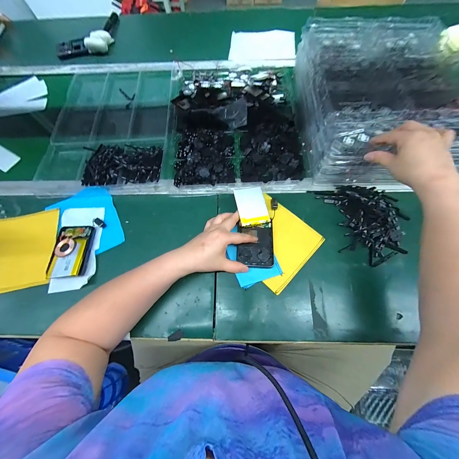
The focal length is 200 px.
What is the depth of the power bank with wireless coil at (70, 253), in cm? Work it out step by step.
Edge pixels: (94, 227), (47, 278)
Real size ≈ 14.3 cm
Apparent size = √((94 - 47)² + (278 - 227)²) = 69 px
Depth = focal length × real size / apparent size = 200 × 14.3 / 69 = 41.4 cm
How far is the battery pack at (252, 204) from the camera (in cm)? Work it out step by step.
Edge pixels: (247, 187), (256, 225)
Real size ≈ 8.0 cm
Apparent size = √((256 - 247)² + (225 - 187)²) = 39 px
Depth = focal length × real size / apparent size = 200 × 8.0 / 39 = 41.0 cm
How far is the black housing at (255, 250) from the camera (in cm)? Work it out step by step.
Edge pixels: (255, 225), (255, 267)
Real size ≈ 8.4 cm
Apparent size = 267 - 225 = 42 px
Depth = focal length × real size / apparent size = 200 × 8.4 / 42 = 40.0 cm
